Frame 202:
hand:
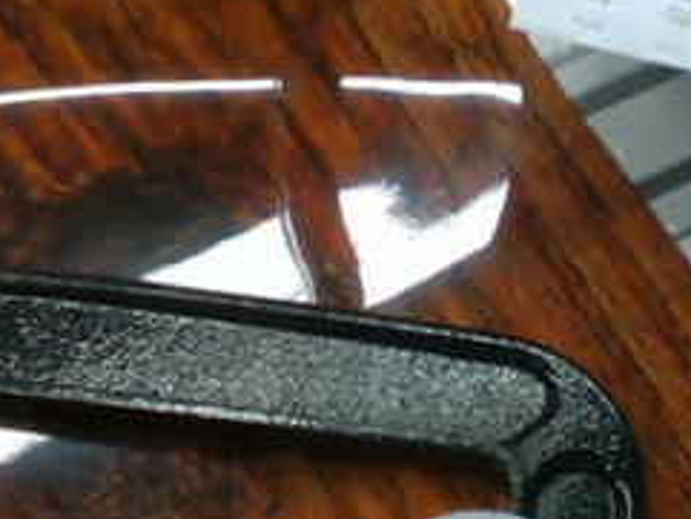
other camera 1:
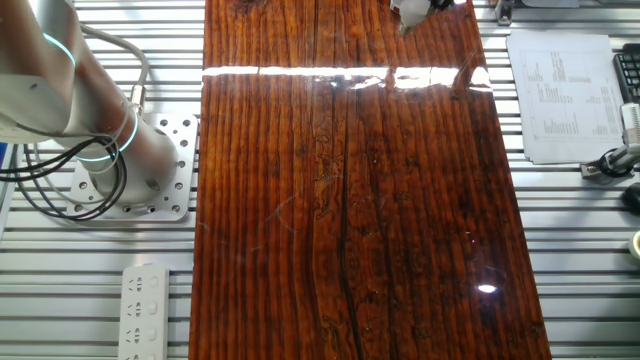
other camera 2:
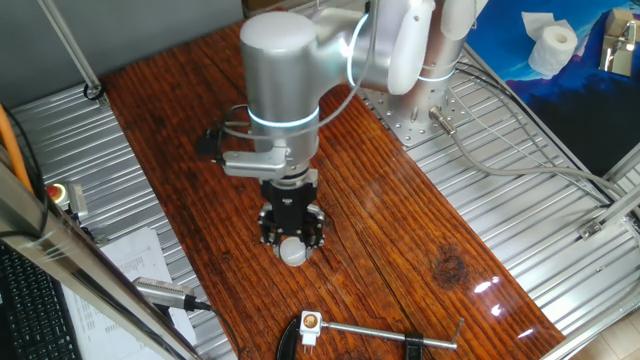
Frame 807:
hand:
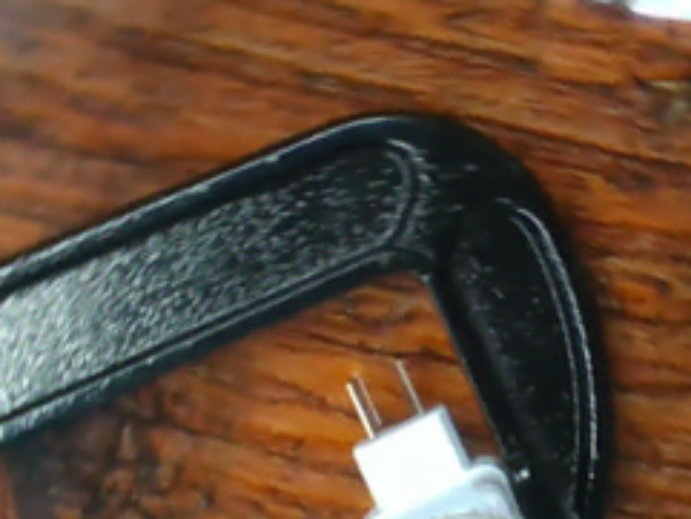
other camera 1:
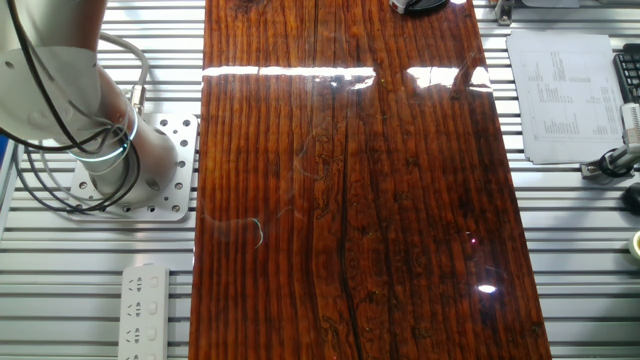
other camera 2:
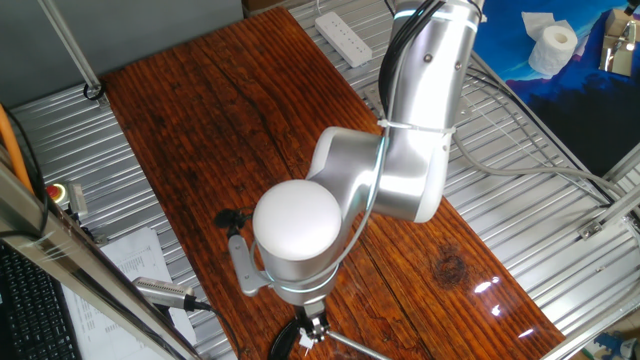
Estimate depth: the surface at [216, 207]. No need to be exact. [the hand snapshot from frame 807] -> 36 centimeters
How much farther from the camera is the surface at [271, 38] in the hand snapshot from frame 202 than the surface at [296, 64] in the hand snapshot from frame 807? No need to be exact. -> 10 centimeters
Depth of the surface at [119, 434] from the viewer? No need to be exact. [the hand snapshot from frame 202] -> 41 centimeters
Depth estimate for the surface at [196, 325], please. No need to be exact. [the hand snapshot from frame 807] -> 36 centimeters
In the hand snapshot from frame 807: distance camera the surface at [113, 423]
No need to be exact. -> 37 centimeters
